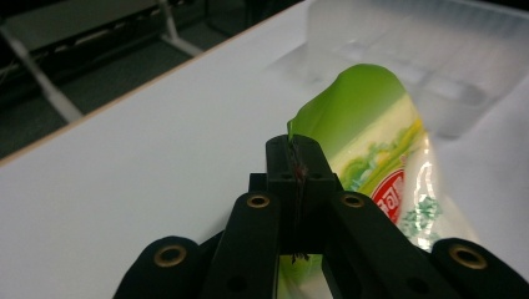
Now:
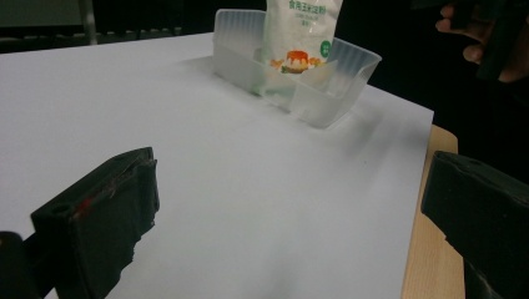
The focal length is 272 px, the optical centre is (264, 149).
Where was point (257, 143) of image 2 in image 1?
hidden
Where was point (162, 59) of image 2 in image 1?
[252, 66]
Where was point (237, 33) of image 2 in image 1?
[331, 17]
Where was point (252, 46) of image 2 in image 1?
[348, 26]
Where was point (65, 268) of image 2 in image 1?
on the gripper
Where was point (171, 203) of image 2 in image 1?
hidden
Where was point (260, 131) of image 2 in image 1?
hidden
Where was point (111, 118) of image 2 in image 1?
[226, 168]
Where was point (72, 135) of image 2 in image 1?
[198, 198]
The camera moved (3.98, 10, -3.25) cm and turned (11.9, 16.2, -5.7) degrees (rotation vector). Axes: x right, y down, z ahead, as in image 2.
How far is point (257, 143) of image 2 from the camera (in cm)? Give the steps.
Same point in image 1: hidden, so can't triangulate
Depth by eye ≈ 30.9 cm
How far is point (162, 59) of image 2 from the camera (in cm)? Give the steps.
Same point in image 1: (252, 66)
Lens distortion: small
Corrected for the turn = (252, 66) rotated by (-11.9, -16.2, 5.7) degrees = (180, 118)
Disparity in y = 118 − 59 = 59 px
Pixels from centre = 118 − 149 = -31 px
Depth = (focal length × move down − pixels from centre × move ahead) / disparity = (272 × 10 − (-31) × (-3.25)) / 59 = (2720 − 100.75) / 59 = 2619.25 / 59 = 44.4 cm
